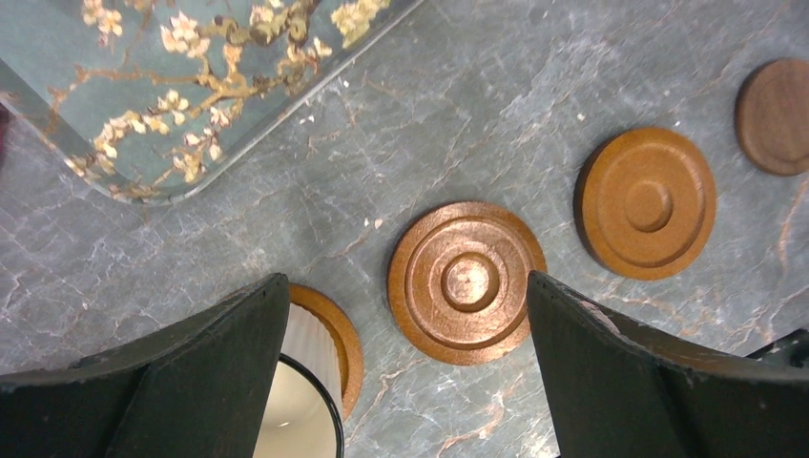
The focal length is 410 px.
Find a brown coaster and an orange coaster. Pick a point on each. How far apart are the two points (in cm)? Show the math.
Brown coaster: at (467, 255), depth: about 27.5 cm
Orange coaster: at (644, 188), depth: about 29.5 cm
Difference in the image plane: about 13.8 cm
Depth difference = 29.5 - 27.5 = 2.0 cm
Straight-line distance = sqrt(difference in the image plane^2 + depth difference^2) = sqrt(13.8^2 + 2.0^2) = 13.9 cm
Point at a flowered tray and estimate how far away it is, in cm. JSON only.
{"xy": [153, 83], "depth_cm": 24.0}
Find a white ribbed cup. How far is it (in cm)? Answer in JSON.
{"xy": [301, 424], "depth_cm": 24.4}
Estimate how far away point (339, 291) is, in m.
0.27
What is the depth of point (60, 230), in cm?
23.9
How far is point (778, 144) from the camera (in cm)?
31.4
